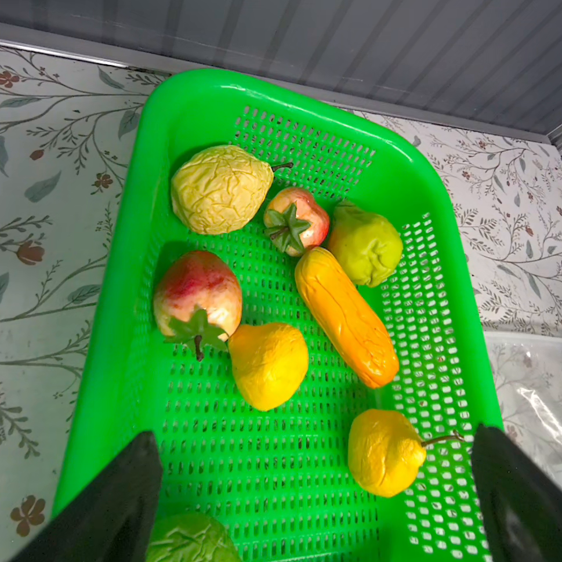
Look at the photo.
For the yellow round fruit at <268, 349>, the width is 5.2 cm.
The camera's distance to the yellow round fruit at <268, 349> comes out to 26.4 cm.
